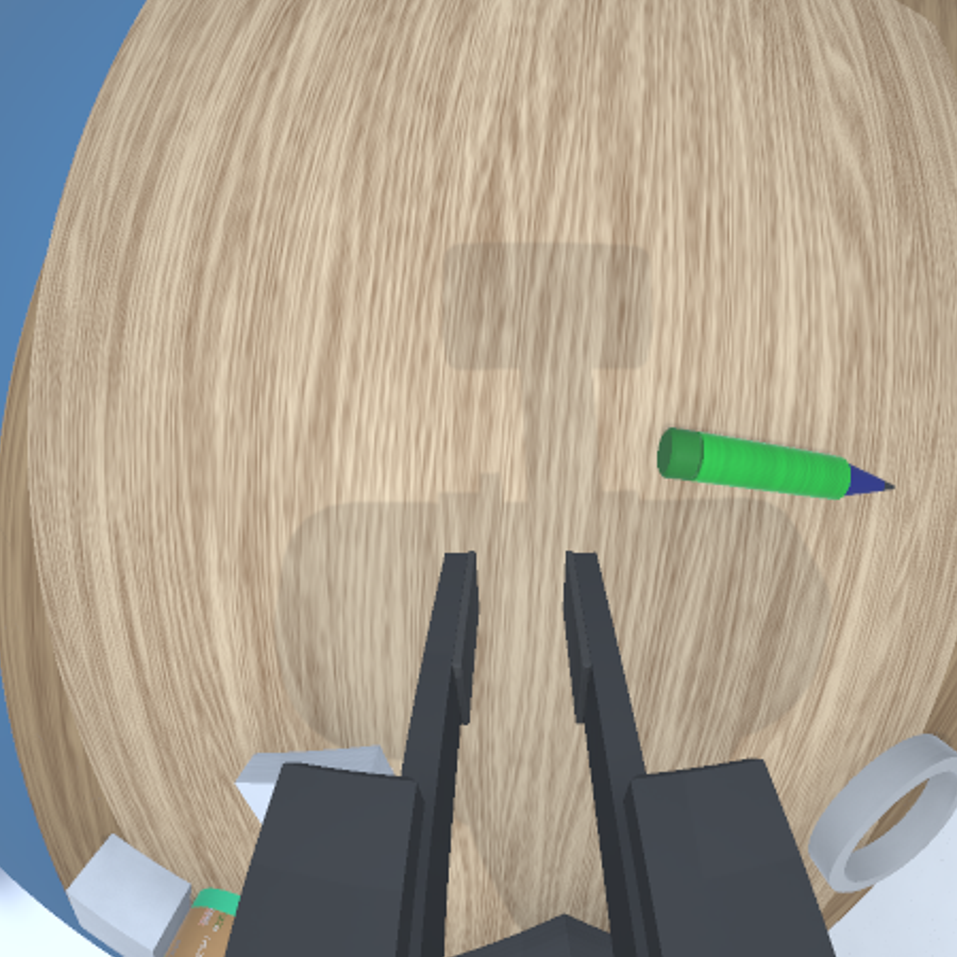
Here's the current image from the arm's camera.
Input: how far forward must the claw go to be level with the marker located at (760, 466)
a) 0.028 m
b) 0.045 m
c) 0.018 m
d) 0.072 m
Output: b)
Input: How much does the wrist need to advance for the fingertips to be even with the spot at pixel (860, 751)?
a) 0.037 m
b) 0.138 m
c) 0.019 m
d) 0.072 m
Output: c)
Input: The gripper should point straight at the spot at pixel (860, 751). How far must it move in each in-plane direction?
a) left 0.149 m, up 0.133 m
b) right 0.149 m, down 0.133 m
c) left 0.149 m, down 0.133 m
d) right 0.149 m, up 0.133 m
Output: b)
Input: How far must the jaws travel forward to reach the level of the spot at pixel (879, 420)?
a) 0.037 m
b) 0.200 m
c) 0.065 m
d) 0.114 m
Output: c)
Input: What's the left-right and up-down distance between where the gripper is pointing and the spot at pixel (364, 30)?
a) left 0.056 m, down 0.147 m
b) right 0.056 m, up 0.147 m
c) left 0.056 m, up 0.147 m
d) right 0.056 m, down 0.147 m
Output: c)
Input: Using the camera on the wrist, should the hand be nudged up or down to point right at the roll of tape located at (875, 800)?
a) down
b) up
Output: a)
